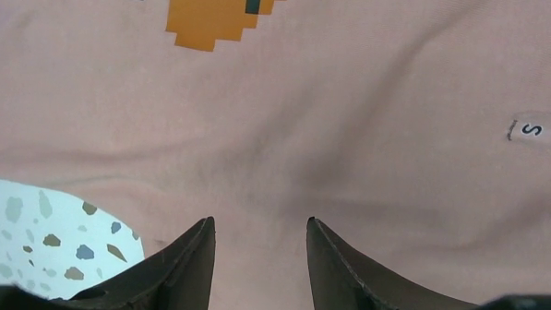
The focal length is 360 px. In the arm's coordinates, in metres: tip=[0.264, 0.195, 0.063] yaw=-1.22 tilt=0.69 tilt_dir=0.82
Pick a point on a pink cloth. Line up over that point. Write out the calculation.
Pink cloth: at (359, 110)
Going straight down, the gripper lands at: (292, 194)
Gap right in the image ≈ 0.031 m
Gap up in the image ≈ 0.045 m
Image right, in the arm's axes = (cos(yaw), sin(yaw)) = (cos(-1.22), sin(-1.22)) = (0.344, -0.939)
Image up, in the arm's axes = (-sin(yaw), cos(yaw)) = (0.939, 0.344)
Move = gap right × image right + gap up × image up = 0.031 × (0.344, -0.939) + 0.045 × (0.939, 0.344) = (0.053, -0.014) m
Target = tip + move = (0.264, 0.195) + (0.053, -0.014) = (0.317, 0.181) m
Length of the move = √(0.053² + (-0.014)²) = 0.055 m
Lined up to begin with (within 0.02 m)? 0.055 ≥ 0.02, so no
